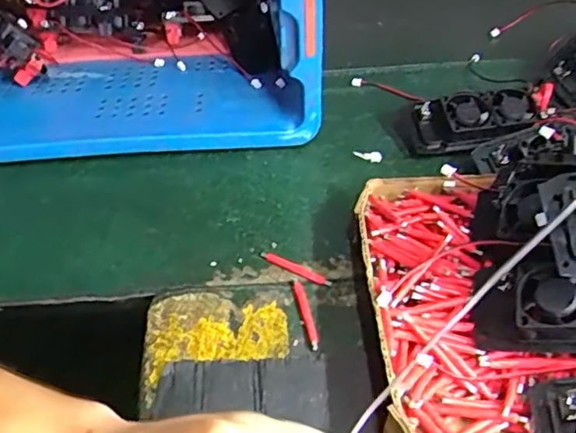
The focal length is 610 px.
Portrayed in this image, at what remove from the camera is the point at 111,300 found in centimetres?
44.4

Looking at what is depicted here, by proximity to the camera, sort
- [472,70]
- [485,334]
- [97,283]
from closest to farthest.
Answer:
[485,334], [97,283], [472,70]

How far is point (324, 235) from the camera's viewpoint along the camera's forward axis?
1.563 feet

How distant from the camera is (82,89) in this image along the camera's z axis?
0.616m

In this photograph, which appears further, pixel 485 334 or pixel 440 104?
pixel 440 104

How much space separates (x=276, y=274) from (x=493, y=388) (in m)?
0.168

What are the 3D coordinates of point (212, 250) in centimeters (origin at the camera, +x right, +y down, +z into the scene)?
(-5.8, 2.6, 47.2)

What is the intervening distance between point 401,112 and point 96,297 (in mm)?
310

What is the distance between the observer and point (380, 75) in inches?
25.51

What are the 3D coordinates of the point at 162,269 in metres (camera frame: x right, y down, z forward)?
(-0.094, 0.040, 0.457)

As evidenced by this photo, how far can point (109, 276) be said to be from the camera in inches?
17.83

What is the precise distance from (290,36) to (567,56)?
0.278 m

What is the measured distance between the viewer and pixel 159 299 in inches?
17.09

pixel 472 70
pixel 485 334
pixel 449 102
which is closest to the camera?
pixel 485 334

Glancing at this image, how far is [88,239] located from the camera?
482mm

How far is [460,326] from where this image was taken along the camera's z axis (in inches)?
14.62

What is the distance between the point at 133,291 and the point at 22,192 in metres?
0.170

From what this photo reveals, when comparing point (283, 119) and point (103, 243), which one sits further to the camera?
point (283, 119)

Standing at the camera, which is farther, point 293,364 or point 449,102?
point 449,102

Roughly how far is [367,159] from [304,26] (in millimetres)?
128

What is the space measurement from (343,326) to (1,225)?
291 mm

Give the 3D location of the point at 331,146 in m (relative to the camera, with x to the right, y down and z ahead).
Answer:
(0.040, -0.063, 0.555)

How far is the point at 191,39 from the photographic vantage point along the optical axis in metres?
0.678
